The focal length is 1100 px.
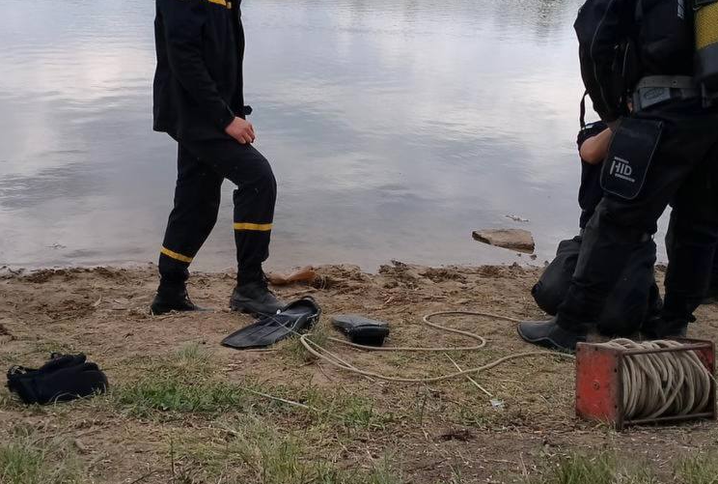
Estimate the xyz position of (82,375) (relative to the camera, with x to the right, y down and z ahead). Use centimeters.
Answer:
(-116, 56, 460)

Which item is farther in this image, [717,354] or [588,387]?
[717,354]

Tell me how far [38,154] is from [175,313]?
4.44 m

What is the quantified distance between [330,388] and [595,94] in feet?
6.52

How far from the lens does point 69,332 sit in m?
5.83

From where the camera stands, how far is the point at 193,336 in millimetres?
5762

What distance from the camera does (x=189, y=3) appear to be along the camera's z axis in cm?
581

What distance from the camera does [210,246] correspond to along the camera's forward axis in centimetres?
843

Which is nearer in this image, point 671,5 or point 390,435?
point 390,435

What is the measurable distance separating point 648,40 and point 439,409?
197 cm

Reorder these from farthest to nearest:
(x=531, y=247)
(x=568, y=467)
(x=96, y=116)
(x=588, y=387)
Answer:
(x=96, y=116) > (x=531, y=247) > (x=588, y=387) > (x=568, y=467)

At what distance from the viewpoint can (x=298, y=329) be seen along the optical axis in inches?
226

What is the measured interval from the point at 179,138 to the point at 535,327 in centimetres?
223

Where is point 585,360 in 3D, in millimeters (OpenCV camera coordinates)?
(936, 490, 4629)

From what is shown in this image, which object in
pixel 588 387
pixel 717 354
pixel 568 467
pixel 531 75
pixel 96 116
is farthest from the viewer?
pixel 531 75

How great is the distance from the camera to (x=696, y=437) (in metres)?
4.51

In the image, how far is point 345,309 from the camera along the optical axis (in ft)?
21.8

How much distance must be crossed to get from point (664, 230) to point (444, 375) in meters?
5.49

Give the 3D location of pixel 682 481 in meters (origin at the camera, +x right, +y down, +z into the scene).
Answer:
(1.10, 0.81, 3.83)

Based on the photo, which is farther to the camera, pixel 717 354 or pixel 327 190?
pixel 327 190

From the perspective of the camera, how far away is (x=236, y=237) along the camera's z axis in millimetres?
6227

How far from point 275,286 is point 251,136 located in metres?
1.61

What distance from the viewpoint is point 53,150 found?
33.9ft
